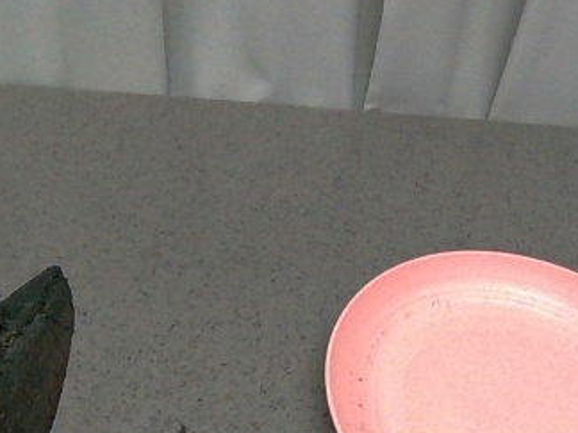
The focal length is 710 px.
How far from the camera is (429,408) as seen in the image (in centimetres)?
42.3

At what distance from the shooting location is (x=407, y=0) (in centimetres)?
64.2

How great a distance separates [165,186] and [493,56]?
34.3 cm

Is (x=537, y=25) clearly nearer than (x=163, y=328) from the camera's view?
No

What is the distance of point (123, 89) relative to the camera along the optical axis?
28.62 inches

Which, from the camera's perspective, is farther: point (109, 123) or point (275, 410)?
point (109, 123)

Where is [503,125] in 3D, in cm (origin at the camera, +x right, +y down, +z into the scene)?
(21.7, -9.2, 71.1)

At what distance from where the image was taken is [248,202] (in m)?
0.588

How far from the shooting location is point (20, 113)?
0.680 m

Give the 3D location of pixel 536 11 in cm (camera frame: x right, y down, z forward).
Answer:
(22.8, -18.9, 64.0)

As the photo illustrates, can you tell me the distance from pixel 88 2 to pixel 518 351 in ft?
1.623

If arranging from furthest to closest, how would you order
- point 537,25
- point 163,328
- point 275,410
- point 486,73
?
point 486,73 > point 537,25 > point 163,328 > point 275,410

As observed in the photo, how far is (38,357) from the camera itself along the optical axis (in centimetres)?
8.8

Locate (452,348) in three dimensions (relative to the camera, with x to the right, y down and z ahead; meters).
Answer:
(0.104, 0.084, 0.460)

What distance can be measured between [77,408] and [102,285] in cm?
10.3

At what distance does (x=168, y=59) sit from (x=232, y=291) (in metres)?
0.305

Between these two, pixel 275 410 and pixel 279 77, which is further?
pixel 279 77

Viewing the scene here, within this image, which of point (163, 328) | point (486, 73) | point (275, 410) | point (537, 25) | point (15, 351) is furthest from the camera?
point (486, 73)

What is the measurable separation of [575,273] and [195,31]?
413mm

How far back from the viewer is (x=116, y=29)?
0.686 m

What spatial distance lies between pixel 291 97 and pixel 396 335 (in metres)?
0.332

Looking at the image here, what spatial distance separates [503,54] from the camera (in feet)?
2.247

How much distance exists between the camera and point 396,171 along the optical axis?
2.081 ft
